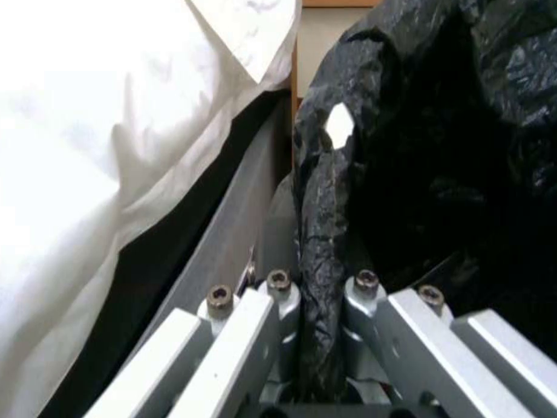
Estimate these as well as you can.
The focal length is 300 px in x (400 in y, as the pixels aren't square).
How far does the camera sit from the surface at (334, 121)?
12.6 cm.
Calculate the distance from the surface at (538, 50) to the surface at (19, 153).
27.9 cm.
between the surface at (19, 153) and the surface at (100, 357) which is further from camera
The surface at (100, 357).
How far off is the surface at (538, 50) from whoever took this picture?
13.9 cm.
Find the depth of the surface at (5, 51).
16.7 cm.
